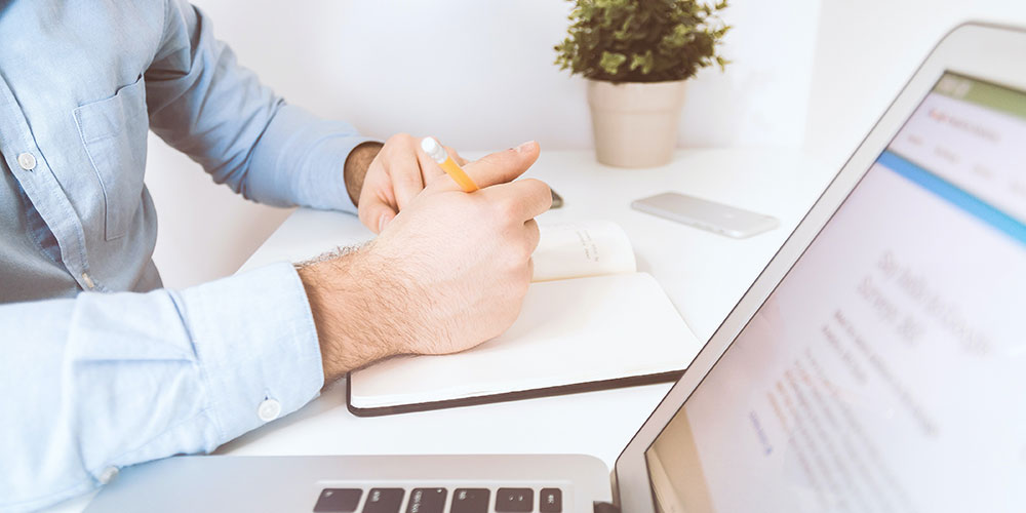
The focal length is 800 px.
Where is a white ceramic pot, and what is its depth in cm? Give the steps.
Position in the image: (635, 121)
Edge pixels: (593, 128), (679, 113)
Apparent span = sqrt((679 - 593)^2 + (128 - 113)^2) = 87 px
True span ≈ 9.1 cm
Depth = focal length * true span / apparent span = 800 * 9.1 / 87 = 83.7 cm
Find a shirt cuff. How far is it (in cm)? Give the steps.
Position in the image: (255, 347)
Edge pixels: (251, 271), (258, 425)
Apparent span = sqrt((258 - 251)^2 + (425 - 271)^2) = 154 px
True span ≈ 8.1 cm
Depth = focal length * true span / apparent span = 800 * 8.1 / 154 = 42.1 cm
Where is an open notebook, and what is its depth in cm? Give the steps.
Position in the image: (549, 336)
Edge pixels: (349, 406), (666, 296)
Apparent span = sqrt((666 - 349)^2 + (406 - 296)^2) = 336 px
True span ≈ 19.7 cm
Depth = focal length * true span / apparent span = 800 * 19.7 / 336 = 46.9 cm
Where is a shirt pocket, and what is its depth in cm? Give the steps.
Position in the image: (117, 151)
Edge pixels: (117, 91), (119, 235)
Apparent span = sqrt((119 - 117)^2 + (235 - 91)^2) = 144 px
True span ≈ 11.2 cm
Depth = focal length * true span / apparent span = 800 * 11.2 / 144 = 62.2 cm
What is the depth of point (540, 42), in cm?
94.4
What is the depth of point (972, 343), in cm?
24.3
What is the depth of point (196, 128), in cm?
78.0
